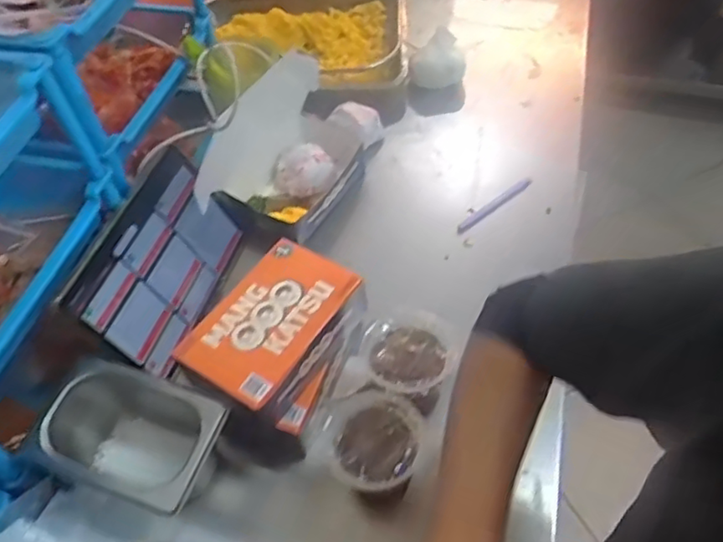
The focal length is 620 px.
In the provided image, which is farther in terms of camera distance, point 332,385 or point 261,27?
point 261,27

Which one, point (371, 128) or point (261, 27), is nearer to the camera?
point (371, 128)

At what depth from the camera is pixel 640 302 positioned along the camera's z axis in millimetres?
366

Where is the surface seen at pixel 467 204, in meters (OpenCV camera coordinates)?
(0.151, -0.095, 0.881)

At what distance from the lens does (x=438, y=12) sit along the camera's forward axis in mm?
1231

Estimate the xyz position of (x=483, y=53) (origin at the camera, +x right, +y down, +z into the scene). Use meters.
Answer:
(0.206, -0.368, 1.048)

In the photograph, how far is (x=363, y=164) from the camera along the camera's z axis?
866mm

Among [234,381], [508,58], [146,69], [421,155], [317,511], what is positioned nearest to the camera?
[234,381]

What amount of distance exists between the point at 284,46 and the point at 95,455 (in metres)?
0.774

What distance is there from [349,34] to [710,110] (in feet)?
4.748

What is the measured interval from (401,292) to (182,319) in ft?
0.902

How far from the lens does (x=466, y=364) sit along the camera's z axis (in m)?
0.399

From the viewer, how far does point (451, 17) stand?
123.1 cm

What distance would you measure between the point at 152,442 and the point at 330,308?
0.247 metres

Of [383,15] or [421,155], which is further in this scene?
[383,15]

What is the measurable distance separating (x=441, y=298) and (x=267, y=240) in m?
0.248

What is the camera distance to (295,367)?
0.574 metres

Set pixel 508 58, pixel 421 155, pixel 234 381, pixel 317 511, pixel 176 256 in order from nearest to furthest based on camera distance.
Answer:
pixel 234 381 < pixel 317 511 < pixel 176 256 < pixel 421 155 < pixel 508 58

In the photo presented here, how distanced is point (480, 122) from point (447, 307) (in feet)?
0.980

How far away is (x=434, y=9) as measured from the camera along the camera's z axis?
122.6cm

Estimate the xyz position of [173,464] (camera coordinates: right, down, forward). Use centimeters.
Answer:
(-19.2, 19.8, 63.3)

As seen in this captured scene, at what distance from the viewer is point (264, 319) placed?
0.608 m

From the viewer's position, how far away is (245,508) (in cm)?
64.2
